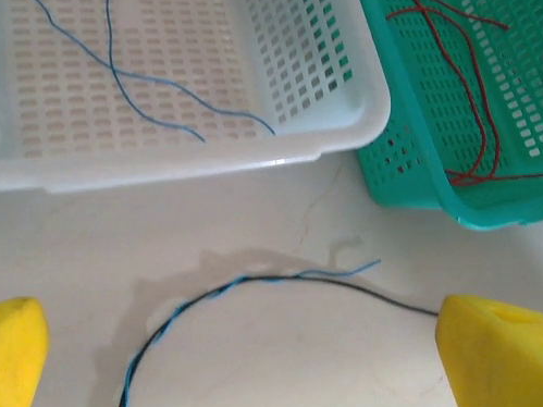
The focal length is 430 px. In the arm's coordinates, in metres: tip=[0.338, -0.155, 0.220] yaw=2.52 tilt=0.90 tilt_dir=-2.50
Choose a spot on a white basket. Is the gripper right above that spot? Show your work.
White basket: at (237, 7)
Where the gripper would land: (129, 332)
Gap right in the picture ≈ 0.067 m
Gap up in the picture ≈ 0.262 m
Picture right, in the arm's axes = (cos(yaw), sin(yaw)) = (cos(2.52), sin(2.52)) = (-0.813, 0.582)
Picture up, in the arm's axes = (-sin(yaw), cos(yaw)) = (-0.582, -0.813)
Move = gap right × picture right + gap up × picture up = 0.067 × (-0.813, 0.582) + 0.262 × (-0.582, -0.813) = (-0.207, -0.174) m
Target = tip + move = (0.338, -0.155) + (-0.207, -0.174) = (0.131, -0.329) m
Length of the move = √((-0.207)² + (-0.174)²) = 0.270 m
Lined up (within 0.02 m)? 0.270 ≥ 0.02, so no
